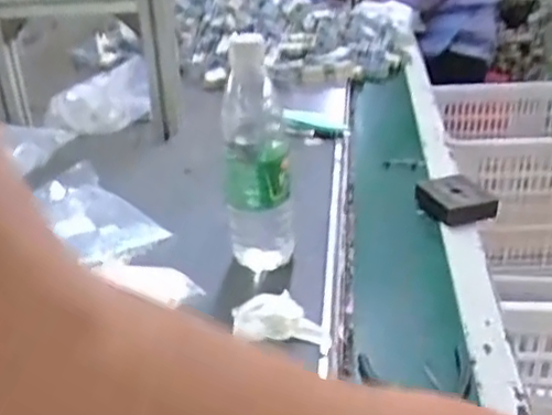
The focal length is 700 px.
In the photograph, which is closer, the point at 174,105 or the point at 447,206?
the point at 447,206

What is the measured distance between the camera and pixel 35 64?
1563mm

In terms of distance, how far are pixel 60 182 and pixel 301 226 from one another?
30.6cm

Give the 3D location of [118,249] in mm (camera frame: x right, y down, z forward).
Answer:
(-165, 44, 727)

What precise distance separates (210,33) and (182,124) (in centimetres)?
42.1

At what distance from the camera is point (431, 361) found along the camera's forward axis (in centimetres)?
60.3

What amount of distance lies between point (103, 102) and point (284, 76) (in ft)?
1.37

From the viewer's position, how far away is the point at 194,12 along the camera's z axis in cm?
140.1

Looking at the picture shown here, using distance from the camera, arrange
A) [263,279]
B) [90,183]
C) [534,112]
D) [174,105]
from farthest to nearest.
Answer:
[534,112] → [174,105] → [90,183] → [263,279]

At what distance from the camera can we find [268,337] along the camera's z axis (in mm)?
607

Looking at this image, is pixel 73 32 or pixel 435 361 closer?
pixel 435 361

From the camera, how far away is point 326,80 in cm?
133.6

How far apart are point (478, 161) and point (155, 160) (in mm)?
831

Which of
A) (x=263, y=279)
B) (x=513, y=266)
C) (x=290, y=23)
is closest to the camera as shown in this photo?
(x=263, y=279)

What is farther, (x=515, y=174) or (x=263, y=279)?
(x=515, y=174)

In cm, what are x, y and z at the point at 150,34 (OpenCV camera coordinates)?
(-16.7, -23.0, 92.8)

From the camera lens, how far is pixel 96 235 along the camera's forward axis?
76.4 cm

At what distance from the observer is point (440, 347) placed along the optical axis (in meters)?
0.61

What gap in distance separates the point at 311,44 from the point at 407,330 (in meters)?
0.79

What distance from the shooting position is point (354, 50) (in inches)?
54.16

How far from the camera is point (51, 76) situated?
5.086 feet

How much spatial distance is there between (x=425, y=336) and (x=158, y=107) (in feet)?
1.83

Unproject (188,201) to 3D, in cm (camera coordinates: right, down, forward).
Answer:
(-10.3, -0.7, 82.7)
